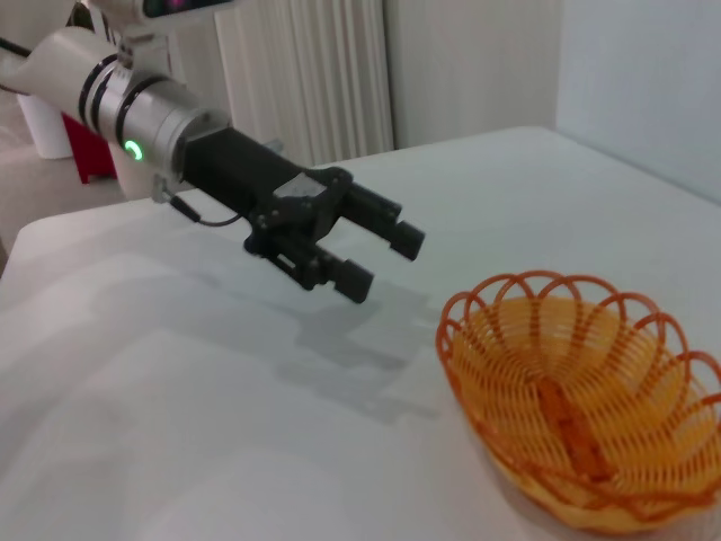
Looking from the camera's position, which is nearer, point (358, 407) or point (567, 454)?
point (567, 454)

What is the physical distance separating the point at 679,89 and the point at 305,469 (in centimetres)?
49.5

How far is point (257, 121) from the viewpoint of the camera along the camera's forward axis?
2043 millimetres

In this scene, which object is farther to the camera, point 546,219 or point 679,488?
point 546,219

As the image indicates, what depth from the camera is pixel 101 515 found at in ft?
1.12

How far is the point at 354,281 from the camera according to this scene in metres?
0.38

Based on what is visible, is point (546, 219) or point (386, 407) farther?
point (546, 219)

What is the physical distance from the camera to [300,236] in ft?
1.27

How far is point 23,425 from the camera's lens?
41.2cm

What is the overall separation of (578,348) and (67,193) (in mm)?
2535

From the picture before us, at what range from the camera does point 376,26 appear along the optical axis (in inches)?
77.49

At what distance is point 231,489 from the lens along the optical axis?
0.35m

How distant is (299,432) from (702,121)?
1.508 feet

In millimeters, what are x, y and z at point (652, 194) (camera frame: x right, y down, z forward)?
(262, -71, 632)

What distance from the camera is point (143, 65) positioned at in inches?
16.52

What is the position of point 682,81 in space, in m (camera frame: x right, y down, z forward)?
(0.284, -0.171, 0.622)

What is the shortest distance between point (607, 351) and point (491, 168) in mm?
368
